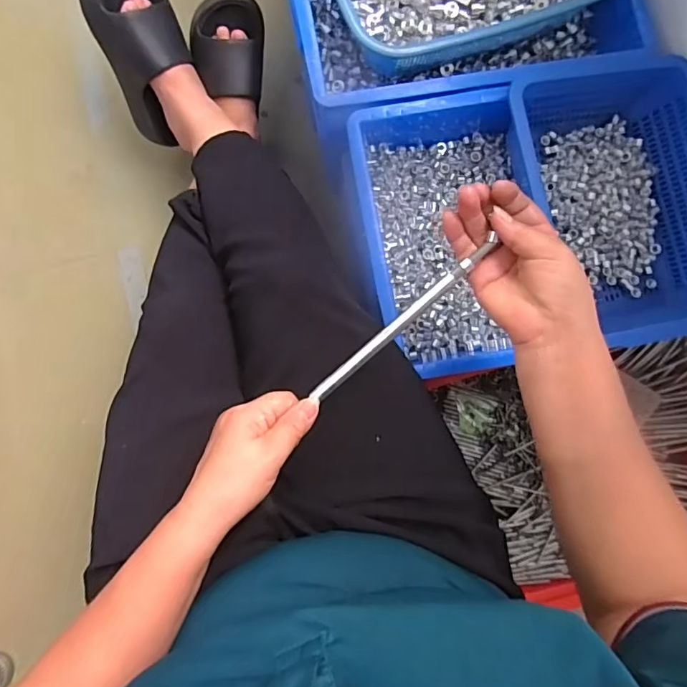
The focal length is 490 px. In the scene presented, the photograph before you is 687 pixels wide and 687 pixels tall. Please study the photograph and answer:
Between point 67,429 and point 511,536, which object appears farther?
point 67,429

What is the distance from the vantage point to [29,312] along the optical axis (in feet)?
2.834

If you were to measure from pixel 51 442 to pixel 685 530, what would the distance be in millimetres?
900

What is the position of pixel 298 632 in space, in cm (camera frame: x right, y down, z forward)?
(-2.2, 14.3, 27.0)

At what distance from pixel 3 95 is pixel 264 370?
2.667ft

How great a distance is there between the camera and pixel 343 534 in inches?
17.37

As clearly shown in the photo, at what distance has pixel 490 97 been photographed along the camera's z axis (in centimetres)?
52.2

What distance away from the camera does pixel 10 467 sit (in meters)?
0.852

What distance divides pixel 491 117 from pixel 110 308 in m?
0.704

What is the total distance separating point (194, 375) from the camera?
1.609 feet

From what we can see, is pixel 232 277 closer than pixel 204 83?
Yes

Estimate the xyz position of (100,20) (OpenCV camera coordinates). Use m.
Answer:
(-0.322, -0.430, 0.608)

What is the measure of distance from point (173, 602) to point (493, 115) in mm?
605

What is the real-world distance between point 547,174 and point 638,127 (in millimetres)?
142

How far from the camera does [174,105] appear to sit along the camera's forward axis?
0.641m

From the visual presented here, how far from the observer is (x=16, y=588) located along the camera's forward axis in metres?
0.830

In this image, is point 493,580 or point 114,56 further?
point 114,56

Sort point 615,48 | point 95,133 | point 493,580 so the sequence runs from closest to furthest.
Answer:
point 493,580 < point 615,48 < point 95,133

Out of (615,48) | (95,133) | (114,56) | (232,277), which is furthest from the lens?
(95,133)

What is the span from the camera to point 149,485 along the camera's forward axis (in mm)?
467

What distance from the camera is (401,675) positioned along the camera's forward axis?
0.767 feet

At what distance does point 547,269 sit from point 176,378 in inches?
13.57

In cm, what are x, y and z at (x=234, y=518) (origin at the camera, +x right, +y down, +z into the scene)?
(-7.9, 12.4, 37.9)
